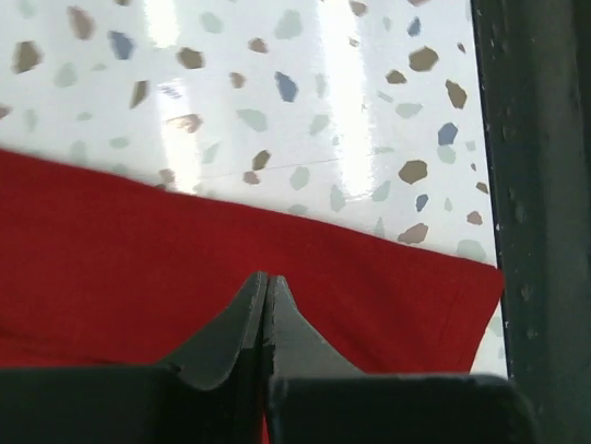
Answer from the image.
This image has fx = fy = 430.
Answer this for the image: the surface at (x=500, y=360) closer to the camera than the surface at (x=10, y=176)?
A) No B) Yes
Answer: A
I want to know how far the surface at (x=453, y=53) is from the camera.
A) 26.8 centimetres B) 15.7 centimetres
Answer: A
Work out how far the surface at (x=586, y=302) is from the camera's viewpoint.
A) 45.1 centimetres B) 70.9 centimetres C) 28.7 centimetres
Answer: C
